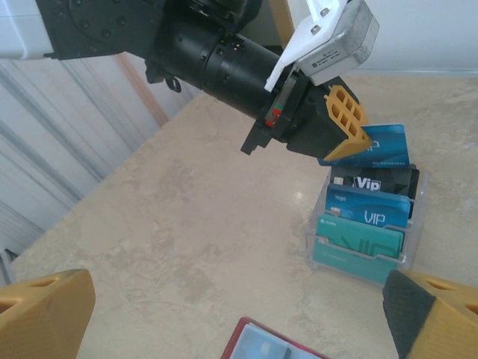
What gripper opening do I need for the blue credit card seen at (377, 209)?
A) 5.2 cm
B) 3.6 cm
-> B
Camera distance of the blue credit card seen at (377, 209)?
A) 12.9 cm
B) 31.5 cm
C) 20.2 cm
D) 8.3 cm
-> B
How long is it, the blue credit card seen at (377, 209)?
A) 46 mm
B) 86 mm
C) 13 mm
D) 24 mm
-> B
